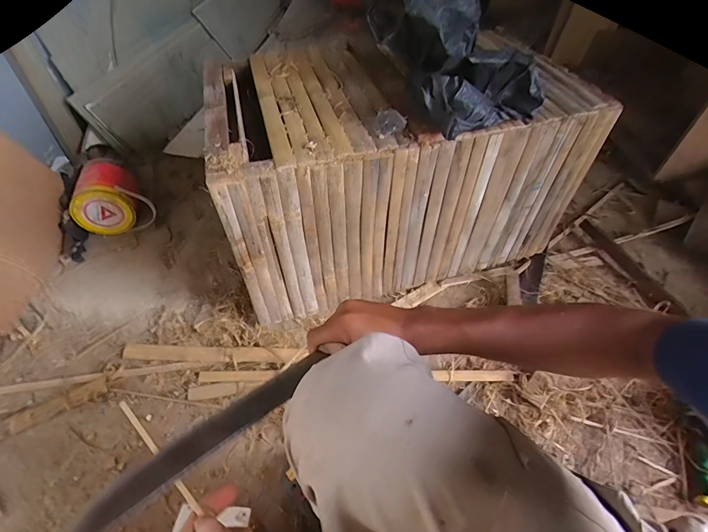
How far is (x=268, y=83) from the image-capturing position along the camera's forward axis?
2.557ft

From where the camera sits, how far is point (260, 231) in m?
0.67

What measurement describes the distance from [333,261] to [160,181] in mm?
771

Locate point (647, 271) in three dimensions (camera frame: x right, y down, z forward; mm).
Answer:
(810, 15, 1030)

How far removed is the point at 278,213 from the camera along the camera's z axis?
0.65m

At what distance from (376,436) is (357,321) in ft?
0.50

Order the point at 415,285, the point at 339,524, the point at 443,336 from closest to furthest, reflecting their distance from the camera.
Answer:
1. the point at 339,524
2. the point at 443,336
3. the point at 415,285

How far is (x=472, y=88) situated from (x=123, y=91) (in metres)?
1.27

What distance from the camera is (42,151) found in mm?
1160

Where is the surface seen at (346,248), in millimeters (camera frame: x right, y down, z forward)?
(-15, -36, 775)

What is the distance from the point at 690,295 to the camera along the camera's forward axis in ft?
3.07

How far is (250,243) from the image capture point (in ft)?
2.23

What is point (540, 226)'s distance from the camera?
927mm

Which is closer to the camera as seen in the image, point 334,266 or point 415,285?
point 334,266

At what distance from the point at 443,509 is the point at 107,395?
81.4 centimetres

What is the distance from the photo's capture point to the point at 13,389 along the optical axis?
2.598 ft

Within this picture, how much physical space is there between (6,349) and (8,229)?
0.28 meters

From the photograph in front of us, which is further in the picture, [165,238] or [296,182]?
[165,238]

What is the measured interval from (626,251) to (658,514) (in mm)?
691

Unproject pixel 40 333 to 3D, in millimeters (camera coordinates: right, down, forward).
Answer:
(-742, 160, 885)

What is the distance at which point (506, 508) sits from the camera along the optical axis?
24.8 centimetres

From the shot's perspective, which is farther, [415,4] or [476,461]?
[415,4]

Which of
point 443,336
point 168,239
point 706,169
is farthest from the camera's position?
point 706,169
